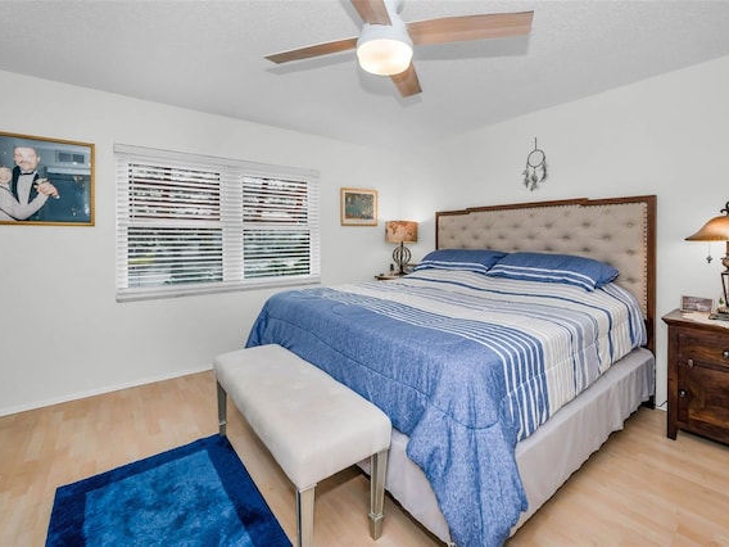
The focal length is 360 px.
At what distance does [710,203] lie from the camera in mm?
2248

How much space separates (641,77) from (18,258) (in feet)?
14.6

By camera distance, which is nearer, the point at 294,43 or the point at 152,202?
the point at 294,43

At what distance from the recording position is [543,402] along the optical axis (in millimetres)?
1484

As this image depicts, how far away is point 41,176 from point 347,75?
223 cm

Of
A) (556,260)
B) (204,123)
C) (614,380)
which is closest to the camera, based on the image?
(614,380)

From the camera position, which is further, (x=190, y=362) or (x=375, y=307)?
(x=190, y=362)

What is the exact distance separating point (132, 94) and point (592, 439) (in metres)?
3.79

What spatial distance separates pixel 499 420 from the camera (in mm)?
1245

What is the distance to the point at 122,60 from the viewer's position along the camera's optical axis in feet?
7.52

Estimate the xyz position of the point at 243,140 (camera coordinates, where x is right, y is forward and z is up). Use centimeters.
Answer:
(-112, 338, 123)

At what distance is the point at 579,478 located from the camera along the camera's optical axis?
5.81 ft

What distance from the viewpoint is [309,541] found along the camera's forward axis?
4.07 feet

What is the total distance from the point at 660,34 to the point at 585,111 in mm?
851

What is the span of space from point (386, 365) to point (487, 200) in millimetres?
2547

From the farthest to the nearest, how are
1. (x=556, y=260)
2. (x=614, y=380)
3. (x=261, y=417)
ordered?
1. (x=556, y=260)
2. (x=614, y=380)
3. (x=261, y=417)

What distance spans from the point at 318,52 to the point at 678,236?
2.55 m

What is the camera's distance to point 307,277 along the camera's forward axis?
3.86 meters

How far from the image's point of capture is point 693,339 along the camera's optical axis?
2000mm

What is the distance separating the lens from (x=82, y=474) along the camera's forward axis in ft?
6.15

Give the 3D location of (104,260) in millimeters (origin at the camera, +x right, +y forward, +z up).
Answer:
(-1989, 2815, 102)

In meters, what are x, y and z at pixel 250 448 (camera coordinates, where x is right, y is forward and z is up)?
(-0.65, 2.07, -1.00)

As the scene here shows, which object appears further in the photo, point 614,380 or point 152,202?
point 152,202
